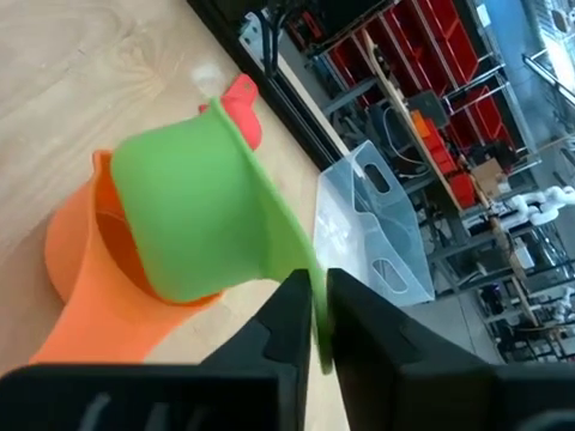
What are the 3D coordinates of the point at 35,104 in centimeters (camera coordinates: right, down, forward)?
(-13.7, -6.0, 20.8)

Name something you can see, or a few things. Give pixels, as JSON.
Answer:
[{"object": "orange cup", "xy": [92, 287]}]

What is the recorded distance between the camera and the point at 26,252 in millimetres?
171

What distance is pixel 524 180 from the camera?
4.393 meters

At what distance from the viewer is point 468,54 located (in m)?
3.740

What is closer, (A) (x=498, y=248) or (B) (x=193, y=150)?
(B) (x=193, y=150)

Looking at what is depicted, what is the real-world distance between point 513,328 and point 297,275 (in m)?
5.492

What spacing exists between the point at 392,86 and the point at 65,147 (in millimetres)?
2940

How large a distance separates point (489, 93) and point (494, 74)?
18.3 cm

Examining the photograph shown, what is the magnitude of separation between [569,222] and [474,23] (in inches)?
92.81

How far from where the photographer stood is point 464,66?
3785mm

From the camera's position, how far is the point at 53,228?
178mm

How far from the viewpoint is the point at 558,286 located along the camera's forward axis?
435.0cm

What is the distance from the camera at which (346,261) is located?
425 millimetres

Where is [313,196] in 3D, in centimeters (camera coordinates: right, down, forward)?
(3.1, -2.2, 47.4)

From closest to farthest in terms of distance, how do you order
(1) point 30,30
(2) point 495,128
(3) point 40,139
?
(3) point 40,139 < (1) point 30,30 < (2) point 495,128

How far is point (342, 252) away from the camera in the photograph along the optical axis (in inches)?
16.82

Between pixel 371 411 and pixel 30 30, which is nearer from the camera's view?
pixel 371 411
